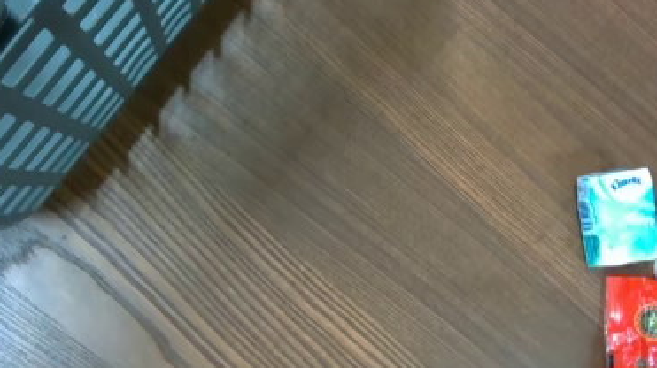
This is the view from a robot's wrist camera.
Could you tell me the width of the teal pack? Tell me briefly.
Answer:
About 5.5 centimetres.
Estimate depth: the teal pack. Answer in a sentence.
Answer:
It's roughly 43.8 centimetres from the lens.
